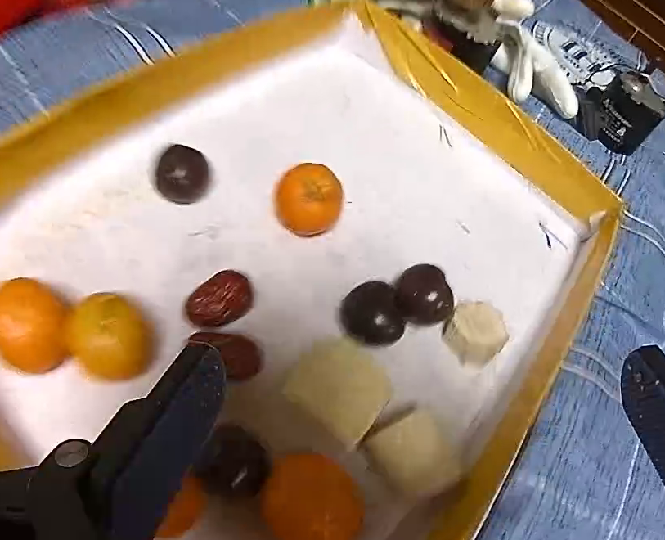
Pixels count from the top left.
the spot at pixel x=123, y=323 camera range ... 169 mm
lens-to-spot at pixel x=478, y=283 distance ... 254 mm
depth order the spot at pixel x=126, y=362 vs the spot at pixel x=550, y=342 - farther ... the spot at pixel x=550, y=342
